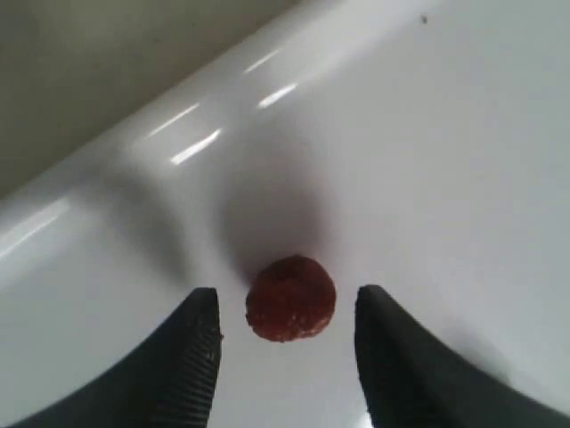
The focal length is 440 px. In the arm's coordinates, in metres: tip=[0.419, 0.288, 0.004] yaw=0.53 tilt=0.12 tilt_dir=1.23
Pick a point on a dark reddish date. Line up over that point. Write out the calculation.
Dark reddish date: pixel (291, 298)
Going straight down, the gripper lands at: (289, 320)
Offset right in the picture ≈ 0.000 m
Offset up in the picture ≈ 0.007 m
Picture right, in the arm's axes = (cos(yaw), sin(yaw)) = (cos(0.53), sin(0.53)) = (0.863, 0.506)
Picture up, in the arm's axes = (-sin(yaw), cos(yaw)) = (-0.506, 0.863)
Move = offset right × picture right + offset up × picture up = 0.000 × (0.863, 0.506) + 0.007 × (-0.506, 0.863) = (-0.004, 0.006) m
Target = tip + move = (0.419, 0.288) + (-0.004, 0.006) = (0.415, 0.294) m
Length of the move = √((-0.004)² + 0.006²) = 0.007 m
Lined up to begin with (within 0.02 m)? 0.007 < 0.02, so yes
